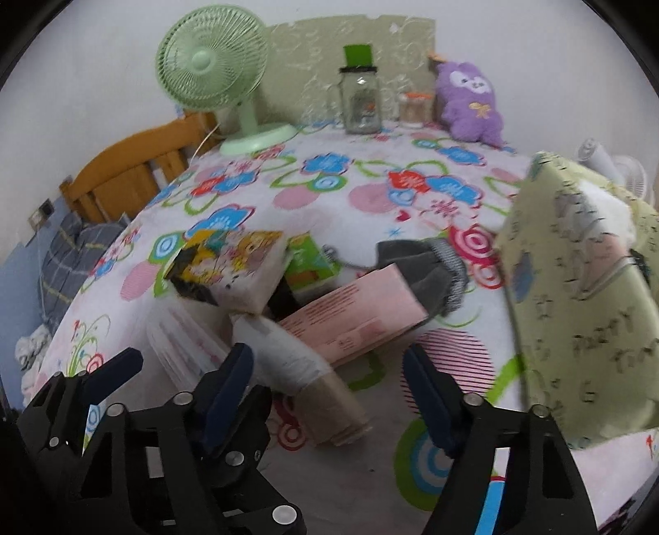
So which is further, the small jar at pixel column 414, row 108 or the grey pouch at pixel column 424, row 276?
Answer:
the small jar
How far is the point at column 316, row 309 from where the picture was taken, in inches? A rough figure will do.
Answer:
about 6 inches
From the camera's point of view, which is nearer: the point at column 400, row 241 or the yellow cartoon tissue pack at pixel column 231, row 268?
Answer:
the yellow cartoon tissue pack at pixel column 231, row 268
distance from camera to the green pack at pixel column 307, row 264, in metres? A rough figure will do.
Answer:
about 0.16 metres
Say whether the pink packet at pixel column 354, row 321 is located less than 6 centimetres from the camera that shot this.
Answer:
no
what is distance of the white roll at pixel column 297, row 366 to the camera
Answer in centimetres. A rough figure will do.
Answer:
about 11 centimetres
